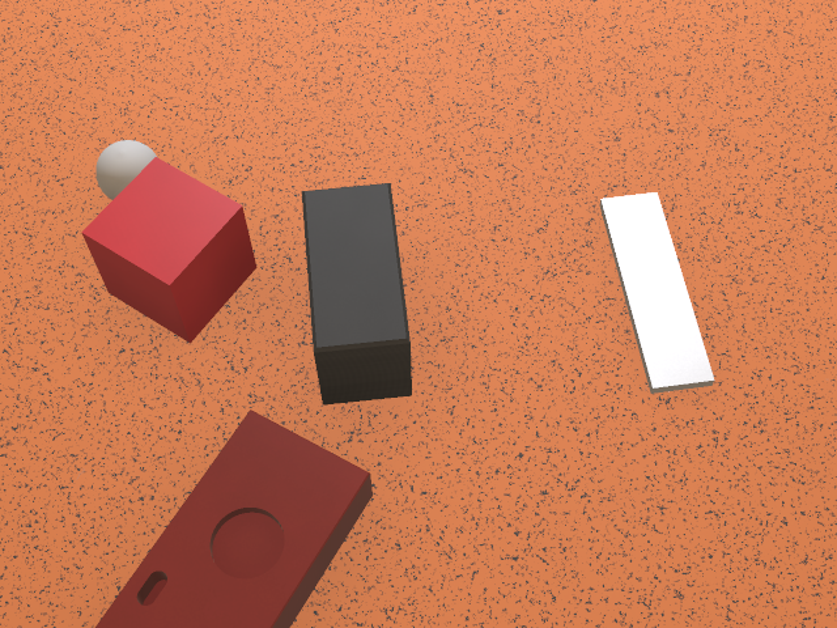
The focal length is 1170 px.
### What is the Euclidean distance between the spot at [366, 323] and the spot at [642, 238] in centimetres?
about 13.2 centimeters

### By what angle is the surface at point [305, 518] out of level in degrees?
about 0°

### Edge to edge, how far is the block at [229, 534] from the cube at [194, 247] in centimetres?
about 4.9 centimeters

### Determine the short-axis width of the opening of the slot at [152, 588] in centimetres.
about 0.6 centimeters

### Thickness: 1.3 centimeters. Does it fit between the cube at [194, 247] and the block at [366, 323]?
yes

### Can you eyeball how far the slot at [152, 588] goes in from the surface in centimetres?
about 1.0 centimeters

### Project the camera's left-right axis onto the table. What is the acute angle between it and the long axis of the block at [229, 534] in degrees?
about 60°

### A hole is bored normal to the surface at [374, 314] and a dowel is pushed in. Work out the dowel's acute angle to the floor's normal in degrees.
about 0°

